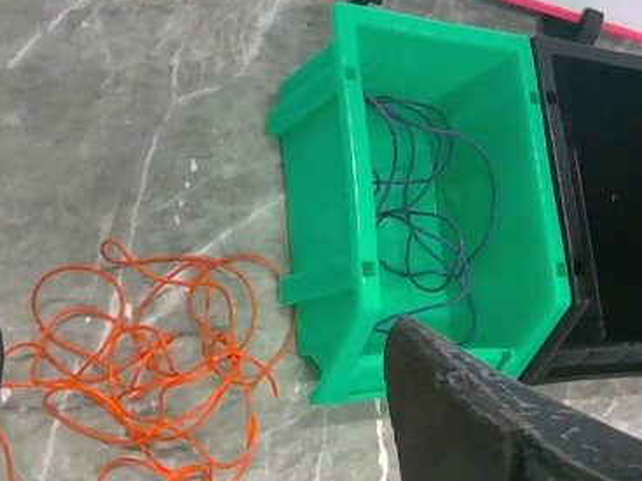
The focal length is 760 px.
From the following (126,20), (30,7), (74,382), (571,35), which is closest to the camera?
(74,382)

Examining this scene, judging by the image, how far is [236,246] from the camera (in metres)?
0.384

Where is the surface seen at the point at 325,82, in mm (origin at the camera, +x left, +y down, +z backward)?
(-1, -73, -352)

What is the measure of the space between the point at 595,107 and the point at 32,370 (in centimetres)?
33.8

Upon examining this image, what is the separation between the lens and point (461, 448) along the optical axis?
10.6cm

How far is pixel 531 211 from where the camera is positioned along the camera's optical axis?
391mm

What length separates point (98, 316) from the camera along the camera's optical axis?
13.43 inches

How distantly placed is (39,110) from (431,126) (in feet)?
0.724

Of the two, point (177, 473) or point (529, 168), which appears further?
point (529, 168)

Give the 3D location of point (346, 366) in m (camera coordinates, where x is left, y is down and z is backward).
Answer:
(-0.010, 0.057, -0.344)

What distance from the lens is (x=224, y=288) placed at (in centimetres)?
37.7

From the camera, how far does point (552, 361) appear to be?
1.364 feet

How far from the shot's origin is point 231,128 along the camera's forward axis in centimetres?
39.7

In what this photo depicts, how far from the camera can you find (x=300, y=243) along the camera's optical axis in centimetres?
38.6

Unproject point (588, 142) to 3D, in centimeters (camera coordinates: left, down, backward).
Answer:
(-15.3, -5.7, -46.0)

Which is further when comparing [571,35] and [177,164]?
[571,35]

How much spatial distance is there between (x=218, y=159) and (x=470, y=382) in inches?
11.73

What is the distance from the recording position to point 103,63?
1.207ft

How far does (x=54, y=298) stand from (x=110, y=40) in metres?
0.135

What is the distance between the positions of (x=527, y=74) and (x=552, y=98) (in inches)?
0.75

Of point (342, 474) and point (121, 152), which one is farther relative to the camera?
point (342, 474)

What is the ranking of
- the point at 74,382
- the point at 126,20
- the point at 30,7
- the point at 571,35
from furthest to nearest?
the point at 571,35 > the point at 126,20 > the point at 30,7 > the point at 74,382

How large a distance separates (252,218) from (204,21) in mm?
111
